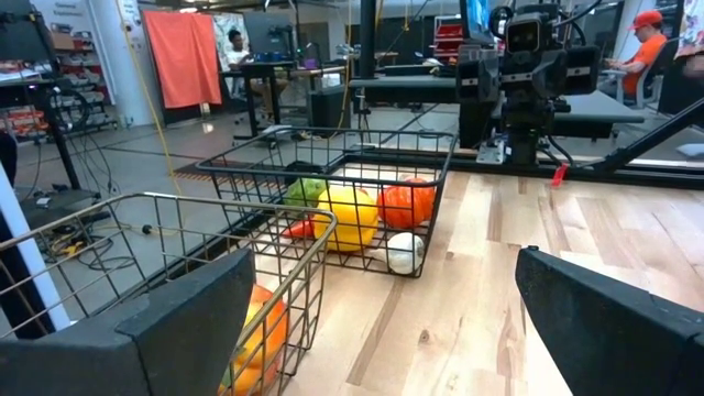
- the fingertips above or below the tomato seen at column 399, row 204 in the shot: Below.
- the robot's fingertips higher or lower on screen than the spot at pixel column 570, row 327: Higher.
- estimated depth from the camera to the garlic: 39.6 centimetres.
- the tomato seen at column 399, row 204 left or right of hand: Right.
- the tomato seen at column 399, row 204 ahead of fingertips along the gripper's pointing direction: 34.9 centimetres.
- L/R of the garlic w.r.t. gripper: Right.
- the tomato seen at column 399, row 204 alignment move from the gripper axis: Right: 4.8 centimetres; down: 11.0 centimetres.
